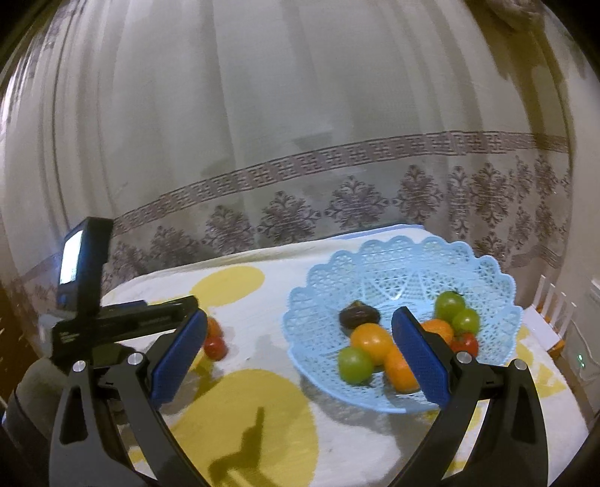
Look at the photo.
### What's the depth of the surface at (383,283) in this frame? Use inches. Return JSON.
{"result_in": 10.2}

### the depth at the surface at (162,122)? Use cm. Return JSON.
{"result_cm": 41.3}

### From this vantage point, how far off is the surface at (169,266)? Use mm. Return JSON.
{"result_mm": 580}

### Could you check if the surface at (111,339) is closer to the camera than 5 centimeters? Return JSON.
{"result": false}

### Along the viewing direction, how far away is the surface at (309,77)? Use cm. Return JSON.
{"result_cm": 38.8}

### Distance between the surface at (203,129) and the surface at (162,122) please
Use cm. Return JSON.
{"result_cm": 11.4}

